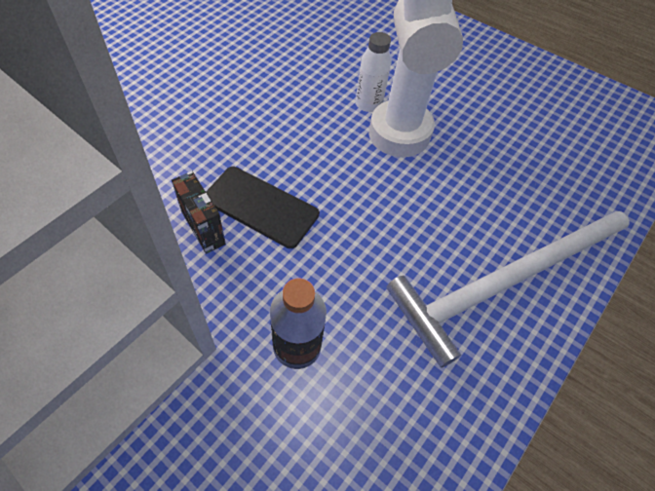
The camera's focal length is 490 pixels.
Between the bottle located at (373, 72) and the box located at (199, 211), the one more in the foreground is the box.
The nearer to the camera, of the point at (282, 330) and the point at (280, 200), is the point at (282, 330).
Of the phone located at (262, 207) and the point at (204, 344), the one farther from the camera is the phone located at (262, 207).
